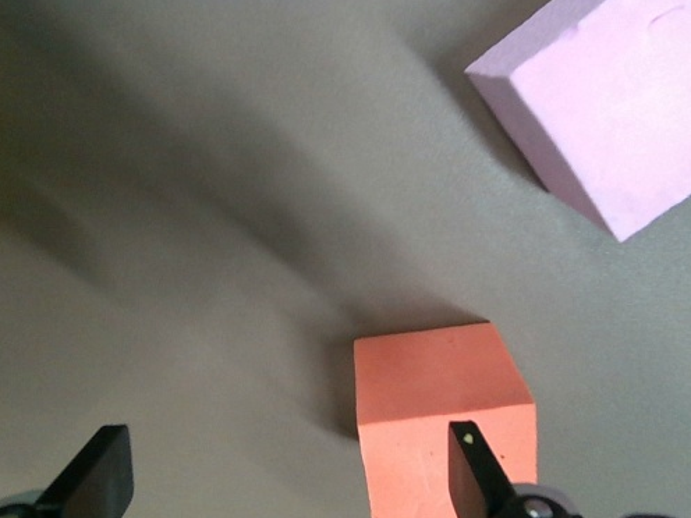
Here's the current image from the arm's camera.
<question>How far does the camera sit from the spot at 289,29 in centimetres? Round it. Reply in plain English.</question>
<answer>20 centimeters from the camera.</answer>
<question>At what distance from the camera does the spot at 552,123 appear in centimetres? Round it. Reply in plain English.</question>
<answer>Roughly 16 centimeters.</answer>
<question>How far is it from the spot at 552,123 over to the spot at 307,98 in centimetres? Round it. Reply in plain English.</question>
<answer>The distance is about 9 centimeters.</answer>
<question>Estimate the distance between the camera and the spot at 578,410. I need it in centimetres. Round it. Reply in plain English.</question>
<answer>About 26 centimeters.</answer>
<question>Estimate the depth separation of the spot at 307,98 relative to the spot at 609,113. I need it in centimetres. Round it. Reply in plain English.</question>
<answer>Just about 5 centimeters.</answer>
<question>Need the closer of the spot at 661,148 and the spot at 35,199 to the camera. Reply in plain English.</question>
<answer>The spot at 661,148 sits closer.</answer>
